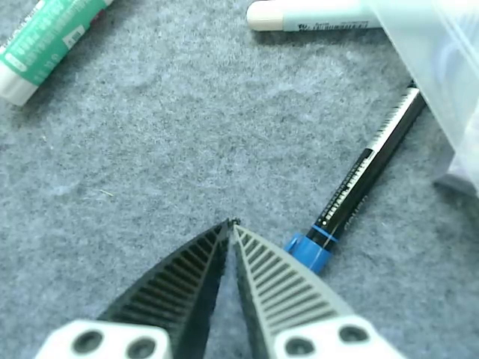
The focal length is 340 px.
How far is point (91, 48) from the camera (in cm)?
14.9
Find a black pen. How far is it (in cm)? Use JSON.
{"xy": [358, 187], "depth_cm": 12.5}
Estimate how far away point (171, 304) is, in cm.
8.5
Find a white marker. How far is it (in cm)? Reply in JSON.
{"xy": [322, 16], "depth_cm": 13.2}
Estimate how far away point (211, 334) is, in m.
0.134
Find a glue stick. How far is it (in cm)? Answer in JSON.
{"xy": [45, 42], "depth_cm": 13.5}
